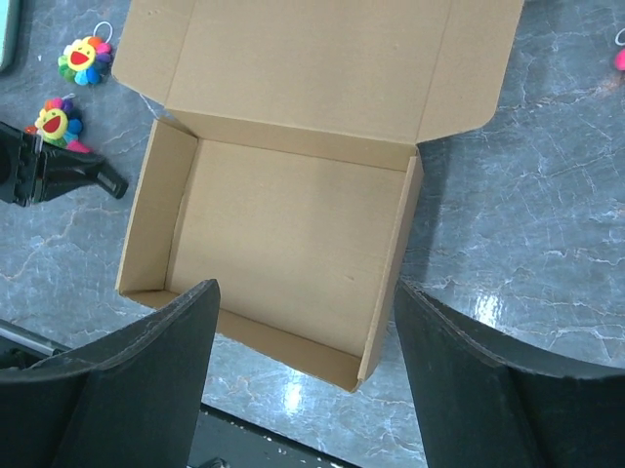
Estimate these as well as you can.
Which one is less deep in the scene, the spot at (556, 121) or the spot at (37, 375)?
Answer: spot at (37, 375)
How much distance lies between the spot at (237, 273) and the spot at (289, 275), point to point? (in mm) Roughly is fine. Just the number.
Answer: 59
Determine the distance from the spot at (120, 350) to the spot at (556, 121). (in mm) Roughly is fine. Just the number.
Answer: 360
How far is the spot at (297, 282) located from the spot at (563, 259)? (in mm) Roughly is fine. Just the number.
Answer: 233
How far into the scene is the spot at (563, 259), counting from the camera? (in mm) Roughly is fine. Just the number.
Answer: 307
